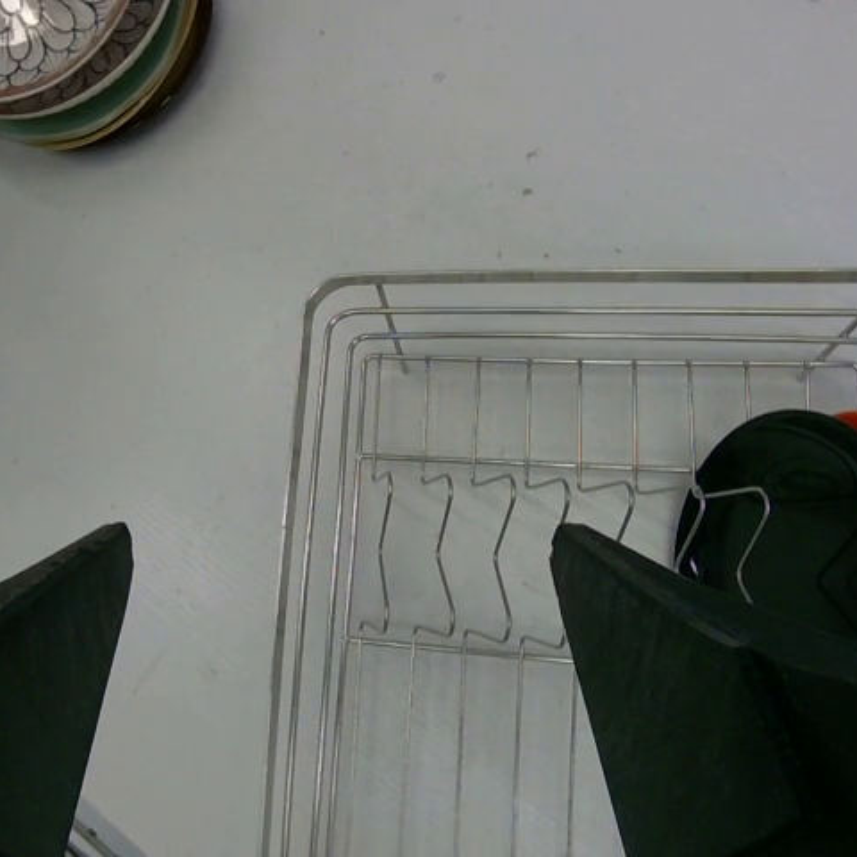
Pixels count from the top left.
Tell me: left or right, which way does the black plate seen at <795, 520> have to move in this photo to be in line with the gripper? left
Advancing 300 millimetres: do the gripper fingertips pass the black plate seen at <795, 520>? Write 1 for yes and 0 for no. 1
